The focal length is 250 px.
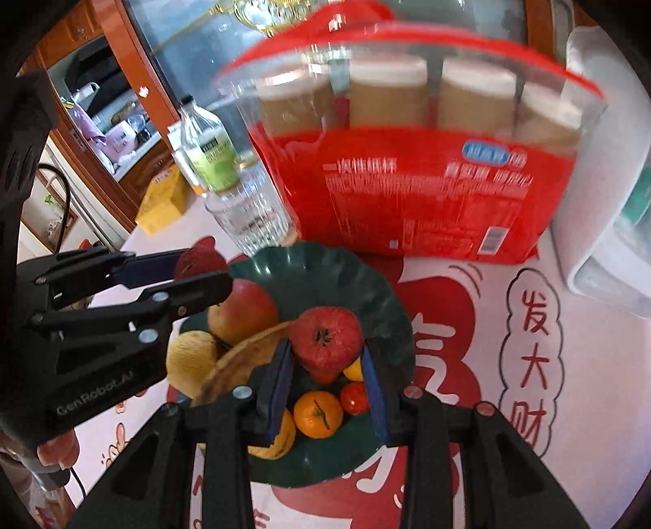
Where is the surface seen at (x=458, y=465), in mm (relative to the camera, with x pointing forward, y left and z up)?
(143, -111, -156)

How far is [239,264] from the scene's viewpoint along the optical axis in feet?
0.886

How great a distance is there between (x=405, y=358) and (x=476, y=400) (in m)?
0.082

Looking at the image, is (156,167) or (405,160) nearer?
(405,160)

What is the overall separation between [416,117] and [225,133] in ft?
1.010

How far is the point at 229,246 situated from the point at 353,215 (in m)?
0.197

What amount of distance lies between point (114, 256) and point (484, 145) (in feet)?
0.792

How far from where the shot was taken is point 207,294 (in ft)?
0.380

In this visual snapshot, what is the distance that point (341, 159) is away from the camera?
16.2cm

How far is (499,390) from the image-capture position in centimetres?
16.7

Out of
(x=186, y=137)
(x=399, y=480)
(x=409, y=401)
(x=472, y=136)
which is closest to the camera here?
(x=409, y=401)

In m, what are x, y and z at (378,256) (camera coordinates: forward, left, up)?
(0.264, -0.056, 0.025)

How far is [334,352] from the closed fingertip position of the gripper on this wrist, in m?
0.027

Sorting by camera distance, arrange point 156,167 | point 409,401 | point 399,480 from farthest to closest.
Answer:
1. point 156,167
2. point 399,480
3. point 409,401

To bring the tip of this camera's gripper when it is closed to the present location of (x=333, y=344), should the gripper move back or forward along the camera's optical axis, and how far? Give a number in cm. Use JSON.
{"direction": "back", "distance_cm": 2.6}

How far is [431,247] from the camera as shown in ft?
0.747

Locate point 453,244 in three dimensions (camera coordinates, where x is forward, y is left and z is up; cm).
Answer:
(21.6, -12.2, 3.4)

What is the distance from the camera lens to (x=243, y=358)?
0.168 m

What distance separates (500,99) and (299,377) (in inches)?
10.49

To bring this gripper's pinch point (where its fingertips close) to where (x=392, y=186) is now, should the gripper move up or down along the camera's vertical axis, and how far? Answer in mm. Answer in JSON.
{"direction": "up", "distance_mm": 107}

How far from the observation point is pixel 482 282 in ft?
0.730

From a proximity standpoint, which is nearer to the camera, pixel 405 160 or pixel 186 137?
pixel 405 160

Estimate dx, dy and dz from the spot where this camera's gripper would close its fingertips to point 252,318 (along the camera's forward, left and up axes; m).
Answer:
(0.071, 0.063, 0.005)

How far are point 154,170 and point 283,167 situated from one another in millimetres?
1317

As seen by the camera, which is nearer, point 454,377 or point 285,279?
point 454,377

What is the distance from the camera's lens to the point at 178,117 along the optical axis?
14.16 inches

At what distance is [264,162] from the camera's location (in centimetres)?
19.4
